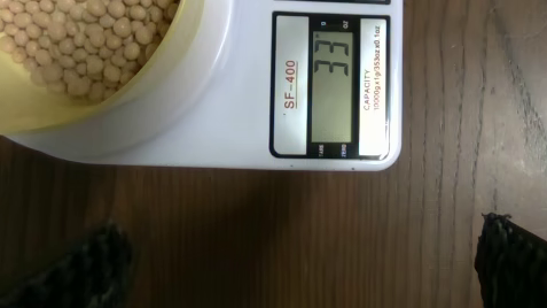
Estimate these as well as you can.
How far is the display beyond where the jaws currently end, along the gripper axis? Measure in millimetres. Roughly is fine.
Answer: 91 mm along the approach axis.
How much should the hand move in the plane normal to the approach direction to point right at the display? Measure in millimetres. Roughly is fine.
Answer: That's 14 mm right and 5 mm up.
